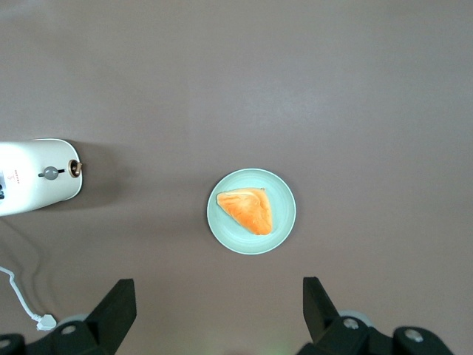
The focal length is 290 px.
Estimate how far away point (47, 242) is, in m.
0.664
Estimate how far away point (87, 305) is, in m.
0.687
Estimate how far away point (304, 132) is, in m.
0.643
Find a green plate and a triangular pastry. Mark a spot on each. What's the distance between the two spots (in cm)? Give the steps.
Green plate: at (240, 240), depth ≈ 65.9 cm
Triangular pastry: at (247, 205), depth ≈ 61.7 cm
Gap across the image ≈ 8.7 cm
Depth gap = 65.9 - 61.7 = 4.2 cm
Distance = sqrt(gap across the image^2 + depth gap^2) = sqrt(8.7^2 + 4.2^2) = 9.7 cm
